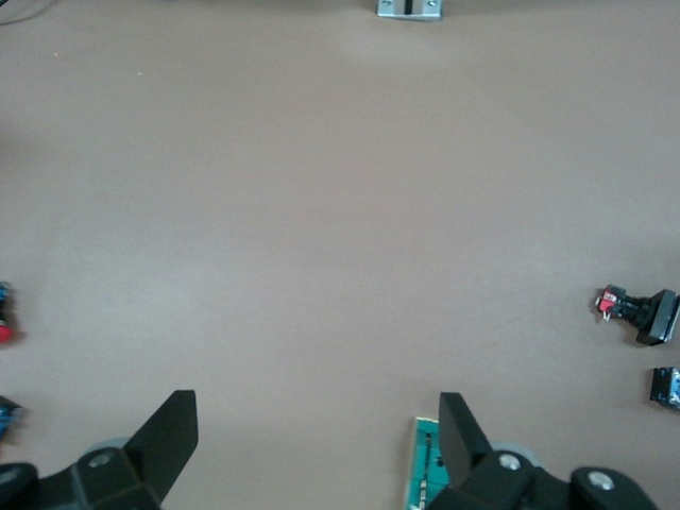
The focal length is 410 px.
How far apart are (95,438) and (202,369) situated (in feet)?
0.443

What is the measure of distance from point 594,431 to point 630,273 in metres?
0.166

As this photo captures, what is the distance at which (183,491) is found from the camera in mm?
417

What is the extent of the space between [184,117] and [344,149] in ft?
0.713

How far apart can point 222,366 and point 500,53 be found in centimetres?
50.0

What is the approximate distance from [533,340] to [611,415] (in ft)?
0.320

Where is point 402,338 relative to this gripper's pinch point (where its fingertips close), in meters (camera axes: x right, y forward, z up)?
(0.072, 0.271, -0.021)

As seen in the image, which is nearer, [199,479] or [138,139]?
[199,479]

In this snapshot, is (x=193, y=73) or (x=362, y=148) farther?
(x=193, y=73)

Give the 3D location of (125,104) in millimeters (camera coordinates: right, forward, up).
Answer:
(-291, 547, 208)

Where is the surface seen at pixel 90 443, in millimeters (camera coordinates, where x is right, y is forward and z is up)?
(-271, 438, -197)

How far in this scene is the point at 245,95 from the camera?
0.531m

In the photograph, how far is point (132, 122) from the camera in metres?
0.539

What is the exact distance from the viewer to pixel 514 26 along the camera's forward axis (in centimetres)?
51.8

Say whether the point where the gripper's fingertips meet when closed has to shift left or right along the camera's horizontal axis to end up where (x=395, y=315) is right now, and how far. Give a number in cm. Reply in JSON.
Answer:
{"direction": "right", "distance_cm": 6.6}

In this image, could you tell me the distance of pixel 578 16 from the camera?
512 millimetres

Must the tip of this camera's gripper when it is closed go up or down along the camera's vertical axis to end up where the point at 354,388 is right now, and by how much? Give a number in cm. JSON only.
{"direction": "down", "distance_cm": 7.1}

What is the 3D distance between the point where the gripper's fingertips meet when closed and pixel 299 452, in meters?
0.287

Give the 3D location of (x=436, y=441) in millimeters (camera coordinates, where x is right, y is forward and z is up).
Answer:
(84, 371, -165)

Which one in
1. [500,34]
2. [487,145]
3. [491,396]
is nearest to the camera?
[491,396]

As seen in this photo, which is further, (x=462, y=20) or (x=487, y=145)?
(x=462, y=20)

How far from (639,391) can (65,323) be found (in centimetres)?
62.1

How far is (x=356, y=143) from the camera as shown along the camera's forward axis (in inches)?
19.59

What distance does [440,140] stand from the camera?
0.488m

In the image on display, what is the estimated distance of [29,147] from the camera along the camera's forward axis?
54.6cm

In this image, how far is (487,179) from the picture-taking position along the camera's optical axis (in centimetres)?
47.0

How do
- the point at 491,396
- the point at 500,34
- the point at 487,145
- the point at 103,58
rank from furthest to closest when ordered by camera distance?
the point at 103,58, the point at 500,34, the point at 487,145, the point at 491,396
